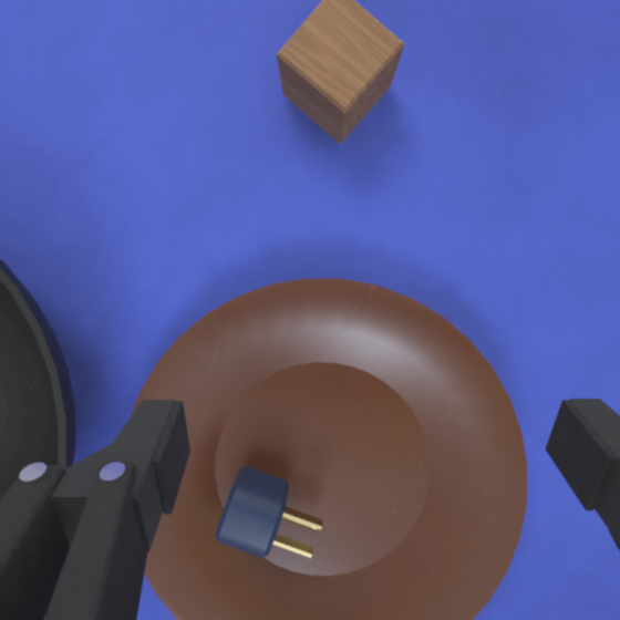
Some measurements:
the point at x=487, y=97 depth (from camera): 8.3 in
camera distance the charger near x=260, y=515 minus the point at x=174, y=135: -1.4 in
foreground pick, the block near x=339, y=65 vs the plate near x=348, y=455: the block
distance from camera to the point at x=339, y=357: 8.2 in
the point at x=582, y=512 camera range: 8.4 in
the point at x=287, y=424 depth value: 8.3 in
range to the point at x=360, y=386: 8.3 in
